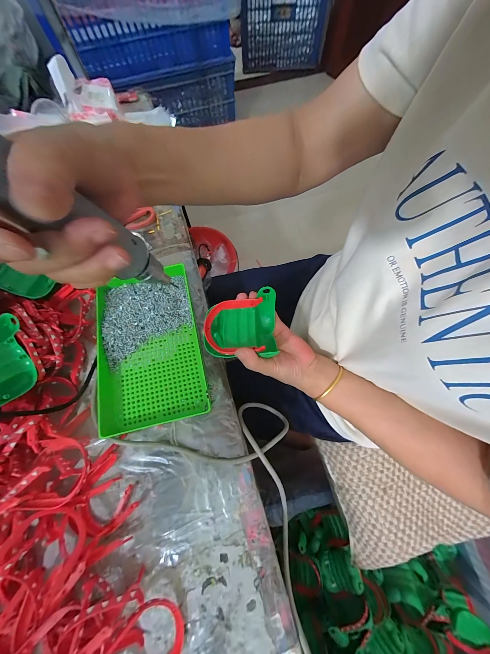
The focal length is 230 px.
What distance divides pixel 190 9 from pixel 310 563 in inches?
92.86

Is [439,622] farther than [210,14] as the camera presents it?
No

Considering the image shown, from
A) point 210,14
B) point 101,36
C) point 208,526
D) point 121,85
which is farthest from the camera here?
point 121,85

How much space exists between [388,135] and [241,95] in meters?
2.68

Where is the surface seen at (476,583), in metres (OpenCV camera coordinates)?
(0.686, 0.759, 0.683)

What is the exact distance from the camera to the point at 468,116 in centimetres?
15.0

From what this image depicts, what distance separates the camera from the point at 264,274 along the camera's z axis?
56.5 cm

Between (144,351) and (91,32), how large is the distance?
2.05m

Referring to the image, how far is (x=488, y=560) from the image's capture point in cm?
65.9

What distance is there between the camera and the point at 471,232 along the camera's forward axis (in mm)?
164

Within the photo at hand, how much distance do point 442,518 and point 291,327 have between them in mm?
462

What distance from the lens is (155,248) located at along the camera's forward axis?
18.08 inches

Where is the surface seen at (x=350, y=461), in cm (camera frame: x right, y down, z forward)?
(21.2, 27.0, 46.4)

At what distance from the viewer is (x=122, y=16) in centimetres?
125.8

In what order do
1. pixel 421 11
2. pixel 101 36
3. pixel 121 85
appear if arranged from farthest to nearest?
1. pixel 121 85
2. pixel 101 36
3. pixel 421 11

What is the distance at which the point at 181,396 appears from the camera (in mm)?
344

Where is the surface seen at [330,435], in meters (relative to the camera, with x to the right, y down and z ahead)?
(0.170, 0.216, 0.460)

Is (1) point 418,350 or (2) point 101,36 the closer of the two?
(1) point 418,350

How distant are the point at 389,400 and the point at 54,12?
3.533 ft

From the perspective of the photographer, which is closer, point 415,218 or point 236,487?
point 415,218

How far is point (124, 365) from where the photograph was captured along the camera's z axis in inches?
14.15

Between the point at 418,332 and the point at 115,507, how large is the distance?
1.326ft

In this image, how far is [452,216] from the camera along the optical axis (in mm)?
172
